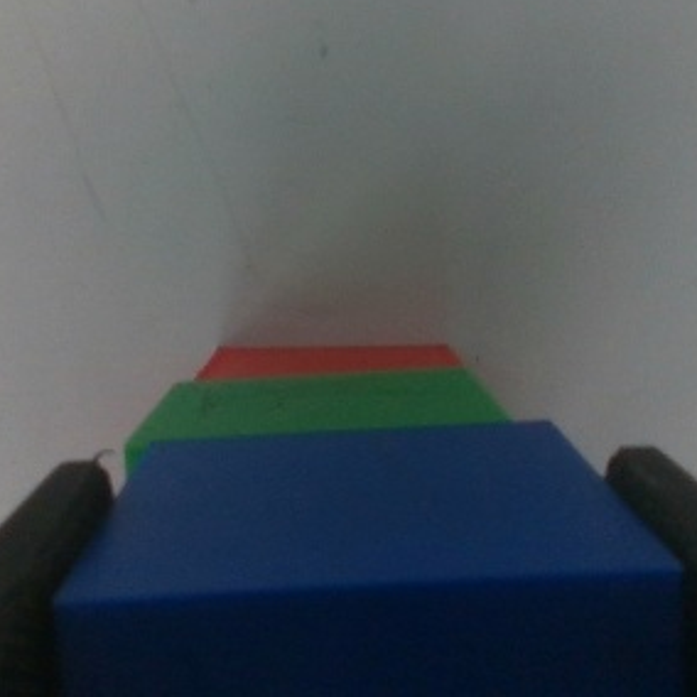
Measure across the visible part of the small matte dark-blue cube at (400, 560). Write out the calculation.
Physical span ≈ 5.3 cm
Edge pixels: (79, 564), (673, 557)
Span in pixels = √((673 - 79)² + (564 - 557)²) = 594 px
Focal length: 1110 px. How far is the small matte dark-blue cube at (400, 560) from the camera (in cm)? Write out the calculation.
Depth = focal length × physical span / span in pixels = 1110 × 5.3 / 594 = 9.9 cm
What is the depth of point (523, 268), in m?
0.235
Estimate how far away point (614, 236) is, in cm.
23.5
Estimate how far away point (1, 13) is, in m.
0.227
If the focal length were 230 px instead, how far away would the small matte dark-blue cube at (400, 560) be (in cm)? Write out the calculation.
Depth = focal length × physical span / span in pixels = 230 × 5.3 / 594 = 2.1 cm
